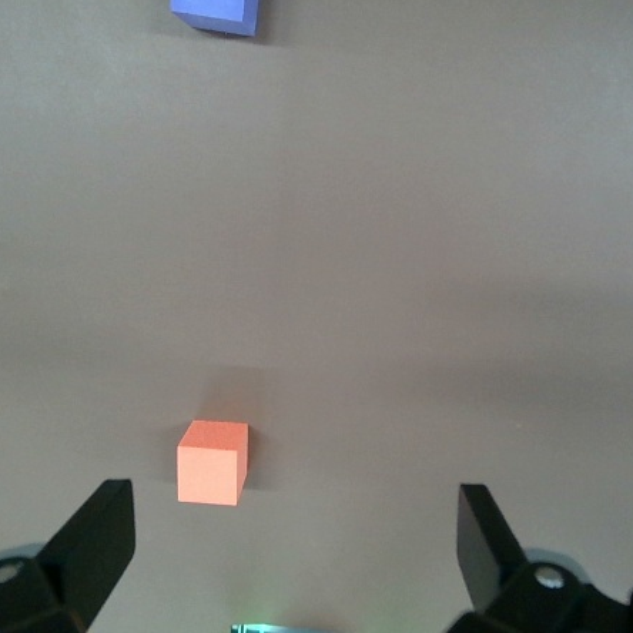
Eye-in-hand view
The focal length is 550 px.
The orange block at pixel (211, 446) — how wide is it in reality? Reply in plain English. 69 millimeters wide.
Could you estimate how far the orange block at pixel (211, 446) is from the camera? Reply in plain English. 551 millimeters from the camera.
